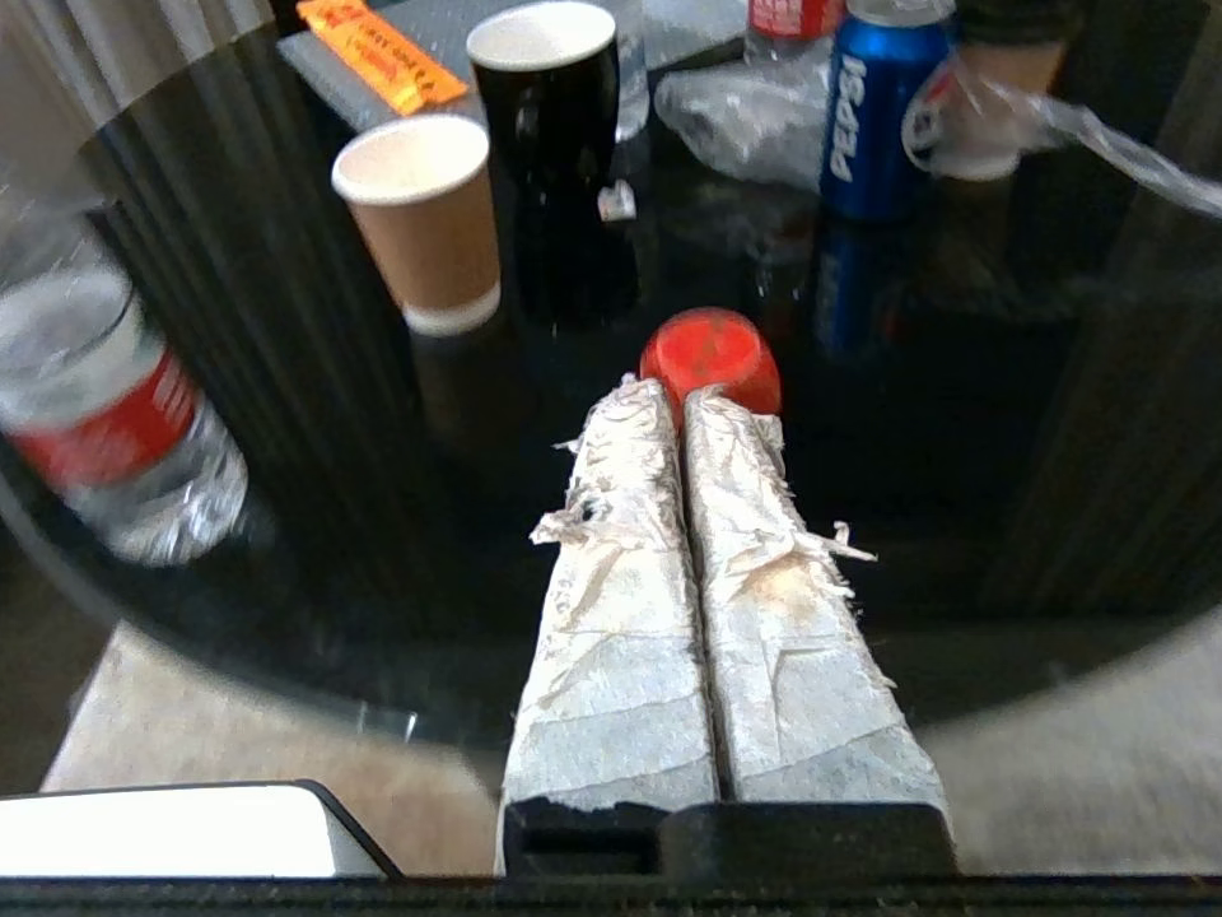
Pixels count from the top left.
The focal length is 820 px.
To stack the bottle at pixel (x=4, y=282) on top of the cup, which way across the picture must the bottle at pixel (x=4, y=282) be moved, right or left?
Right.
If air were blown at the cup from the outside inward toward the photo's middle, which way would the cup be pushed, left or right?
Right.
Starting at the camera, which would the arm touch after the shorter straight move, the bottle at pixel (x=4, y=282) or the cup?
The bottle.
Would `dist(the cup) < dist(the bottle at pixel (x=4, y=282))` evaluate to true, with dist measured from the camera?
No.
